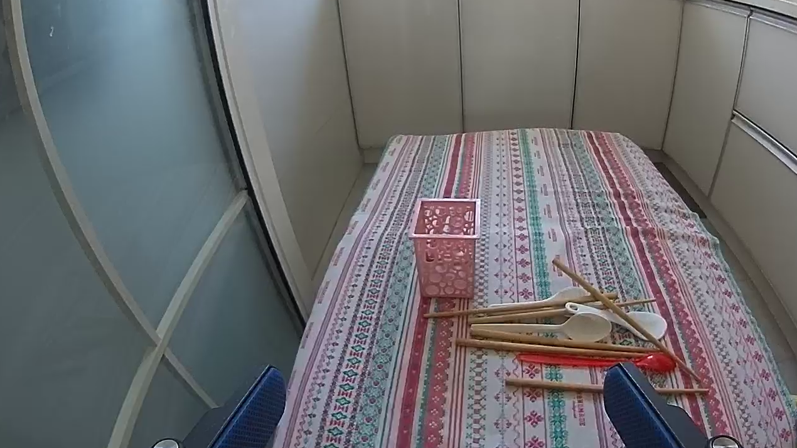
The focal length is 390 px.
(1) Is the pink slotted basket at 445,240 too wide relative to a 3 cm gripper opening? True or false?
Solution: true
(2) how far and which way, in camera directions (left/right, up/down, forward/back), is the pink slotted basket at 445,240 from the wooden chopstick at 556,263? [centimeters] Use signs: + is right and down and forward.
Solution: (-14.2, -2.6, -5.3)
